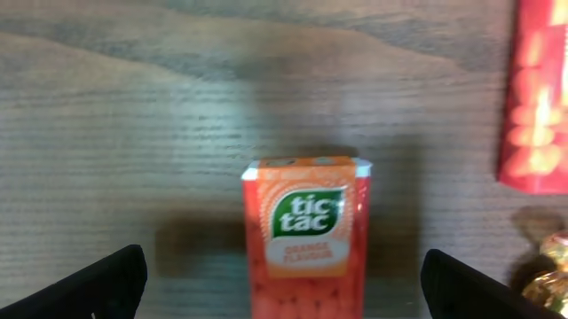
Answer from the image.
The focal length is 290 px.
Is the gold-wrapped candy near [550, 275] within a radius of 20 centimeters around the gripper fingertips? yes
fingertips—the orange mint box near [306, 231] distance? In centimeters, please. 1.9 centimeters
